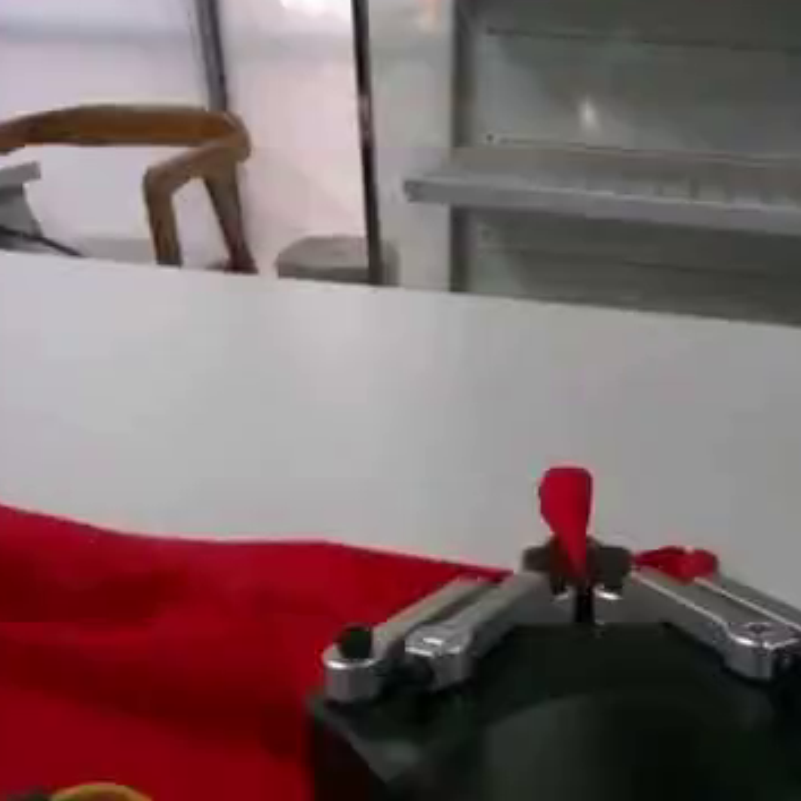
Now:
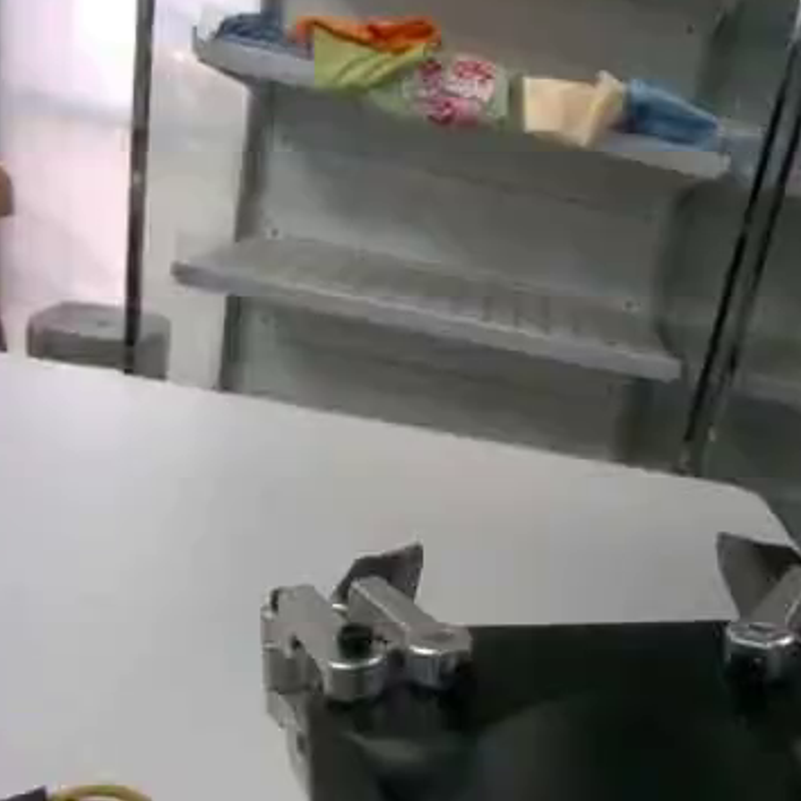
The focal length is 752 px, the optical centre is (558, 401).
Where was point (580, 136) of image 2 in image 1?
out of view
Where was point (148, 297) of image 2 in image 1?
[384, 221]
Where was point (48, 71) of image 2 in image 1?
[264, 12]
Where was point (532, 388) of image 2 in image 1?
[776, 274]
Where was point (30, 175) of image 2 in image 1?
[259, 117]
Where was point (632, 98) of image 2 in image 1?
out of view
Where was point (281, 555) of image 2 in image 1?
[643, 484]
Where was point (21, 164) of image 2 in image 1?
[250, 107]
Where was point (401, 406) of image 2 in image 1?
[633, 307]
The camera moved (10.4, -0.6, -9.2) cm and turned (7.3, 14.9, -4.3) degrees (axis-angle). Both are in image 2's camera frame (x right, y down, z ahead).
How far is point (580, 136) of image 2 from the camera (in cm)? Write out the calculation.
Match in image 1: out of view, so can't triangulate
Estimated depth ~ 122.0 cm
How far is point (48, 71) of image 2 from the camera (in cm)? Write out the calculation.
Match in image 1: (264, 12)
Lens distortion: too large to triangulate
Estimated depth ~ 172.2 cm
